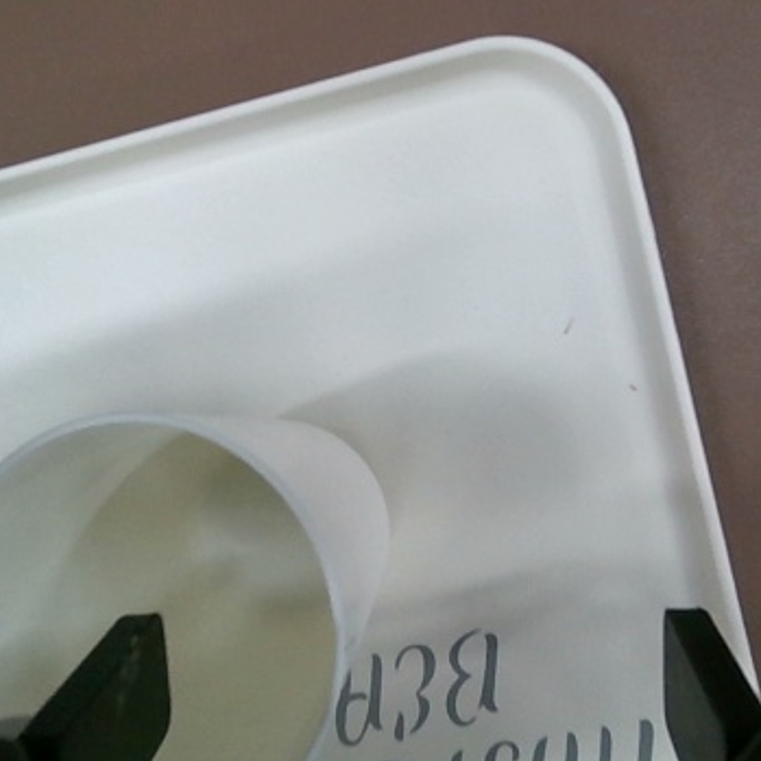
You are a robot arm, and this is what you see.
The way the tray located at [400, 258] must go, vertically in the frame, to land at the cup located at [238, 526] is down.
Decreasing the gripper's distance from the cup located at [238, 526] requires a lateral move to the left.
Taking the cup located at [238, 526] as reference, the tray located at [400, 258] appears on the right side in the photo.
